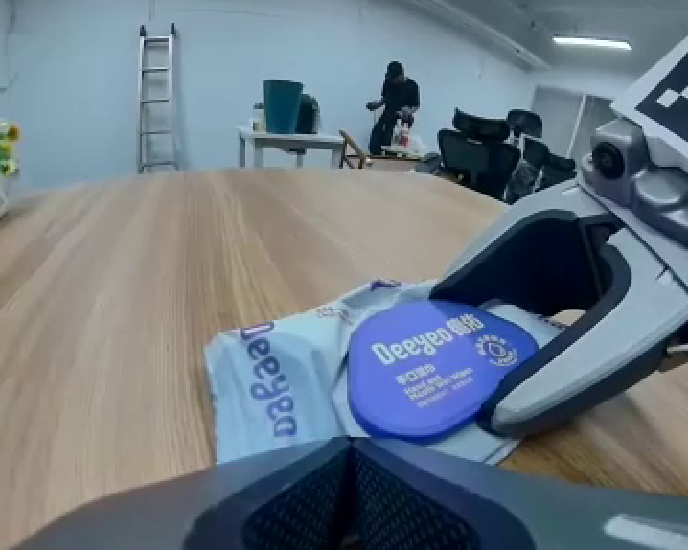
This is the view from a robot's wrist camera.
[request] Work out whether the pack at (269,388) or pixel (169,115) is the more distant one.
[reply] pixel (169,115)
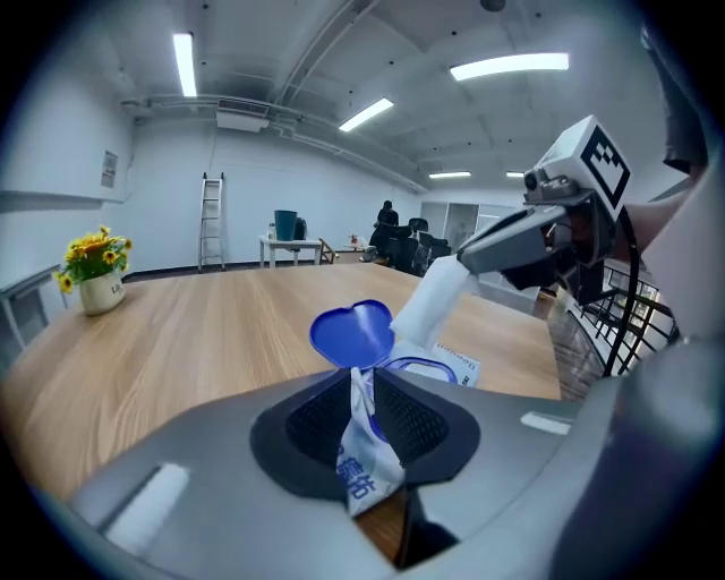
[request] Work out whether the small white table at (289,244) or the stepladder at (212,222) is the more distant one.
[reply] the stepladder
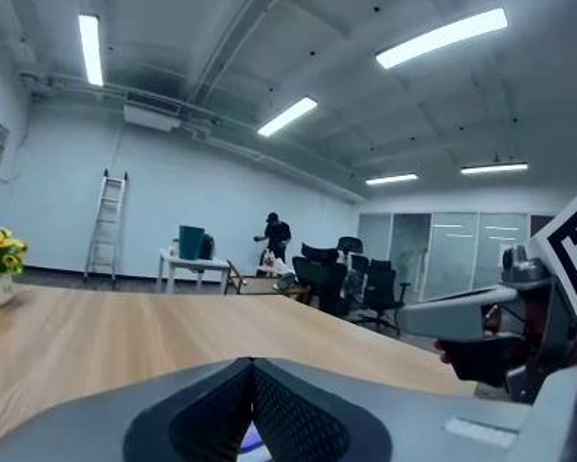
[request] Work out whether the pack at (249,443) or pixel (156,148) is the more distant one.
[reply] pixel (156,148)
